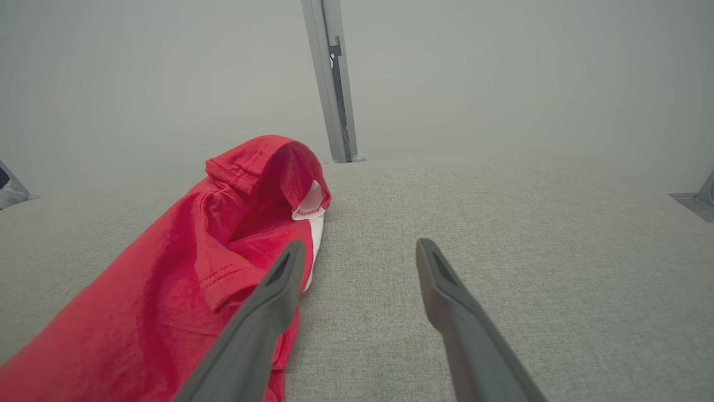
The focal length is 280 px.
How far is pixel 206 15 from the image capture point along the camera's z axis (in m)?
0.53

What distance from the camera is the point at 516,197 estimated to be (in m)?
0.29

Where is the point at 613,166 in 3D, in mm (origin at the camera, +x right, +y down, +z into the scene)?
(322, -70, 333)

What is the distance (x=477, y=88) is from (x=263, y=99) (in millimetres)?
481

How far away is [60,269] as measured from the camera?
267mm

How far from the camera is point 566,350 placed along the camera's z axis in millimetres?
160

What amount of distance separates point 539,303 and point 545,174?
0.678 ft

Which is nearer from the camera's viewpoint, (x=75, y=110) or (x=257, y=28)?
(x=257, y=28)

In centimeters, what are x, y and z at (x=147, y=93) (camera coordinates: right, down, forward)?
(-48.6, -29.9, 62.5)

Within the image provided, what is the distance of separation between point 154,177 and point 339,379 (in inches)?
33.27

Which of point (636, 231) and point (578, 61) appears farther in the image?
point (578, 61)

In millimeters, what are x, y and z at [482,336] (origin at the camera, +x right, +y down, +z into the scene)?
(31, 28, 66)

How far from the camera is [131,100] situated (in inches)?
25.02

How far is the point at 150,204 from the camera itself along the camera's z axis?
0.36 metres

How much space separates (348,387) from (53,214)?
19.83 inches

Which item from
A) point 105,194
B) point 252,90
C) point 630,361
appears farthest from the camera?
point 252,90

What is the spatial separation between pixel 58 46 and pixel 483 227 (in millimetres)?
922

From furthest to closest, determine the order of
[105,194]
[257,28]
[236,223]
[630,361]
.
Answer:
[257,28] > [105,194] > [236,223] > [630,361]

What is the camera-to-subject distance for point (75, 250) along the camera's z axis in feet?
0.95

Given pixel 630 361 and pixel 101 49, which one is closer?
pixel 630 361

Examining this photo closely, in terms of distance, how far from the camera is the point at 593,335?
0.17 m

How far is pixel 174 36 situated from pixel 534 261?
745 millimetres

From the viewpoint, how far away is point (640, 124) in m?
0.61
